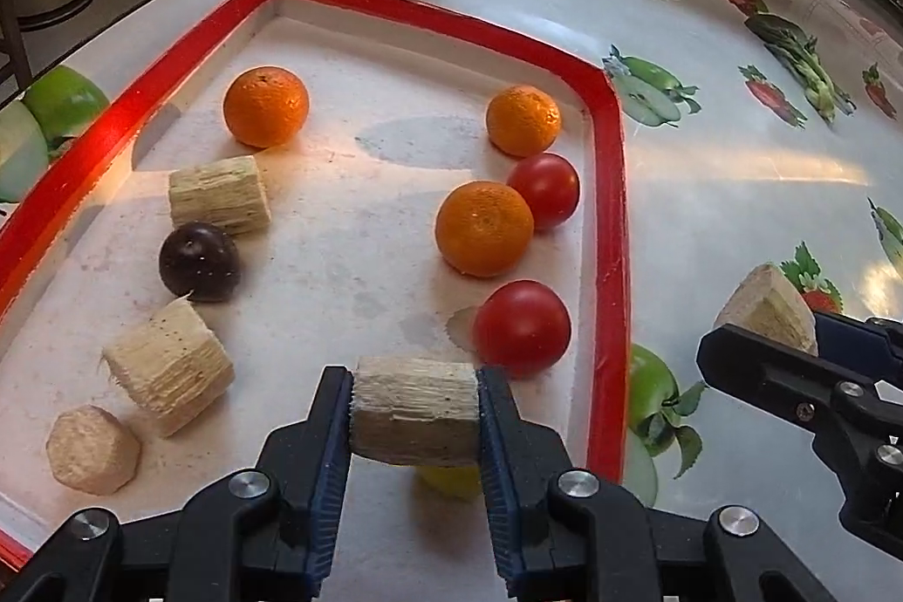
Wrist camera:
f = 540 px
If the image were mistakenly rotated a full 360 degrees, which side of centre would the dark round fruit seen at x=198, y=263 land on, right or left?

left

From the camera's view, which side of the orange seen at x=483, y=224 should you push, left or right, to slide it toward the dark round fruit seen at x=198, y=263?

right

